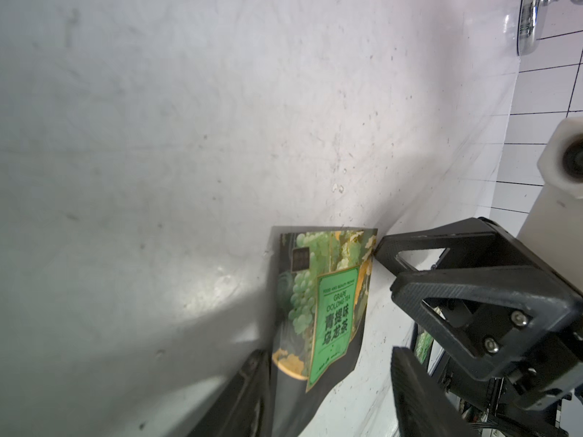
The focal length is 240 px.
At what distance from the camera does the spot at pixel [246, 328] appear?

Estimated at 0.090m.

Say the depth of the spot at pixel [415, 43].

The camera is 0.131m from the spot at pixel [415, 43].

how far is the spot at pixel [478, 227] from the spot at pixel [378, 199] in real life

My estimate is 0.067m.

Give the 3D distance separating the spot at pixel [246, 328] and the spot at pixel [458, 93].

About 0.240m, straight-line.

